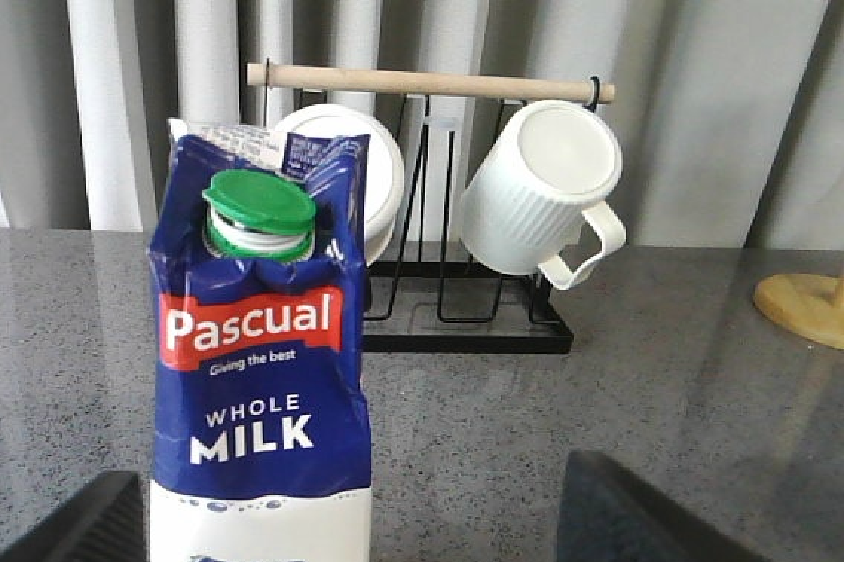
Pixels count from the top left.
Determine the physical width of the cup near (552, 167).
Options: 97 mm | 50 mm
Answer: 97 mm
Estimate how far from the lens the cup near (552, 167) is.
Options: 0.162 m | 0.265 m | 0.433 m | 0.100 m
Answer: 0.433 m
